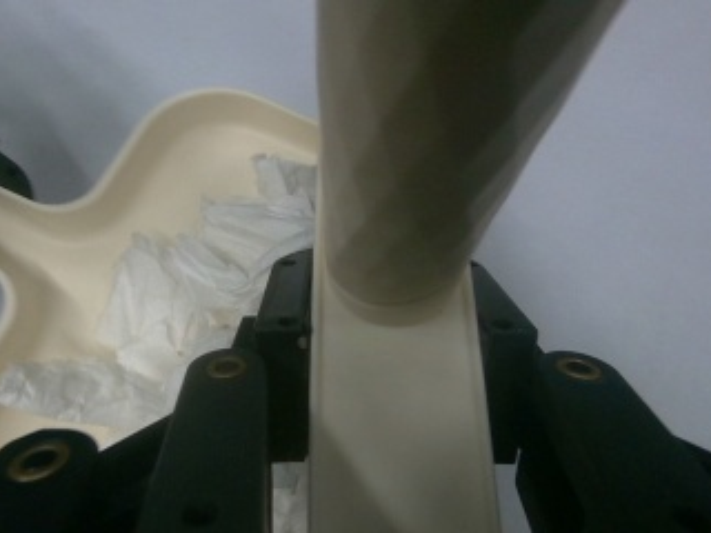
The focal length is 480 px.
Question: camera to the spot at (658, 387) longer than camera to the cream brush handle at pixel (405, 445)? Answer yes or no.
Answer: Yes

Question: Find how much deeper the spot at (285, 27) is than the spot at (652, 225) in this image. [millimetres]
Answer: 46 millimetres

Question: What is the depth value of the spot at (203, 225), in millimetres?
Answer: 172 millimetres

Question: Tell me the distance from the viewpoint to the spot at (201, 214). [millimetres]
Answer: 176 millimetres

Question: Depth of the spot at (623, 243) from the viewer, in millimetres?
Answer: 194 millimetres

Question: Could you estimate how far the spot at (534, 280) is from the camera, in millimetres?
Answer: 186 millimetres

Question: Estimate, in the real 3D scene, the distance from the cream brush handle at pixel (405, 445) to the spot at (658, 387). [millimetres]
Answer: 138 millimetres

